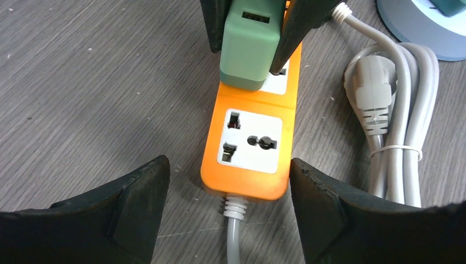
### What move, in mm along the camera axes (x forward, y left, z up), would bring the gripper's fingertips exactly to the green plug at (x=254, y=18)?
(-46, -12, 68)

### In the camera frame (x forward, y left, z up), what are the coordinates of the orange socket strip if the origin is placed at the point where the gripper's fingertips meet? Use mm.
(-26, 0, -6)

